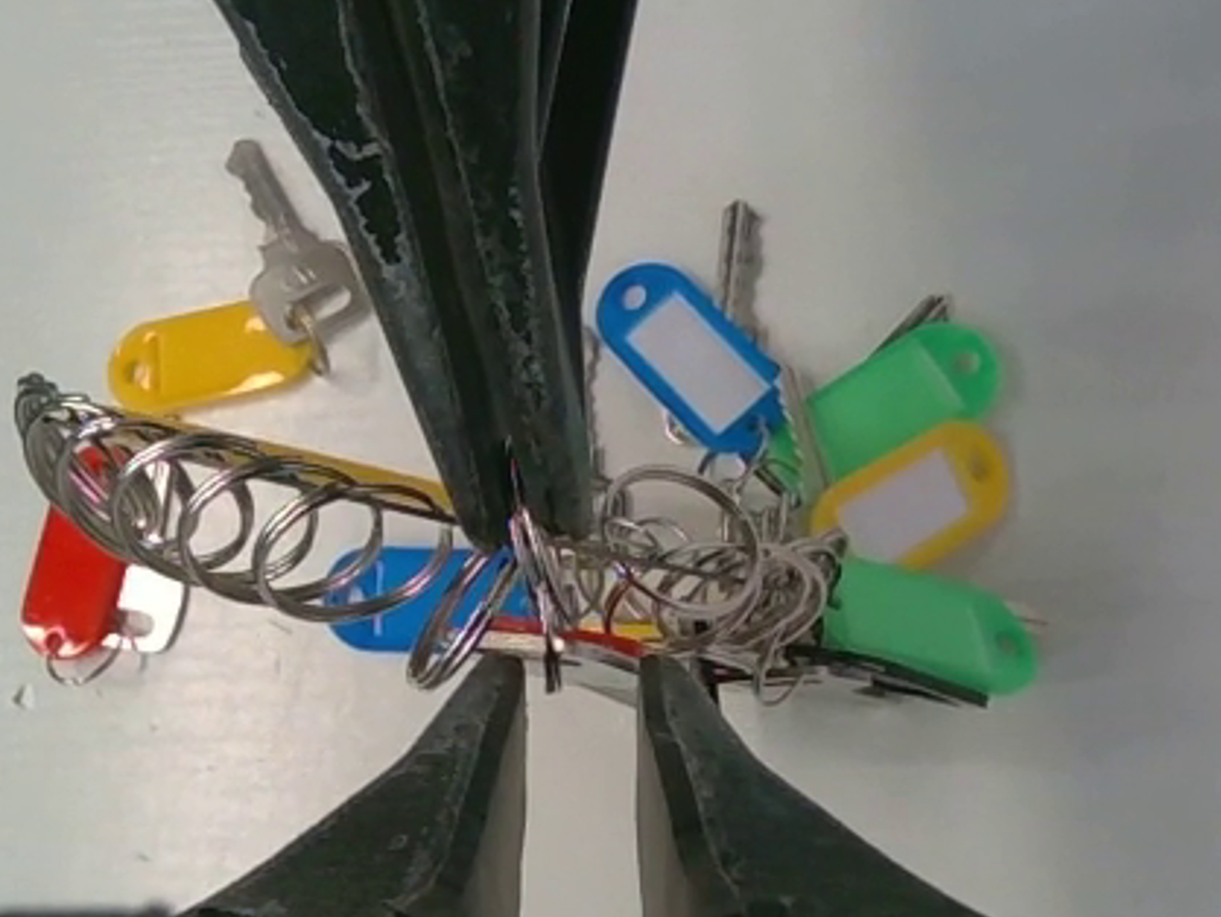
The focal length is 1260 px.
> Suppose the yellow-tagged key @ (921, 497) is moved to where the blue tag @ (696, 363) now sits. Which way does it go in the image, right or left?
Left.
> Would the claim 'the yellow-tagged key @ (921, 497) sits to the left of the blue tag @ (696, 363) from the camera's view' be accurate?
No.
> For someone facing the camera, would it be right to tell them the green tag @ (921, 620) is on their right compared to the red tag @ (77, 629)?
No.
> Would the claim 'the green tag @ (921, 620) sits to the left of the red tag @ (77, 629) from the camera's view' be a mistake?
Yes.
